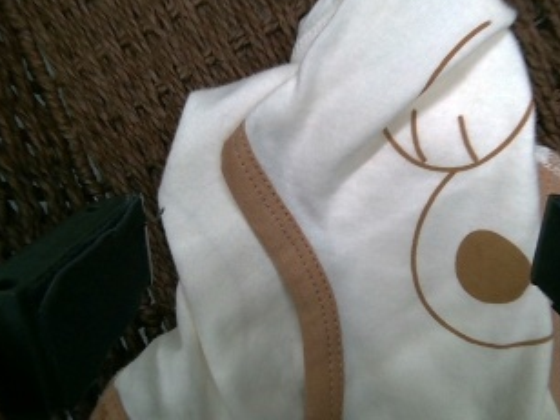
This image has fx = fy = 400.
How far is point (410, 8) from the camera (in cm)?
10.7
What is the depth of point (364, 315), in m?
0.121
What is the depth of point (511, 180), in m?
0.113
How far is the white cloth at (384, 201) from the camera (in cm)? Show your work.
Actual size: about 11.4 cm
Opposite edges: (159, 201), (539, 201)
Size in the image = 539 - 159 = 380 px
Depth = focal length * actual size / size in the image = 400 * 11.4 / 380 = 12.0 cm
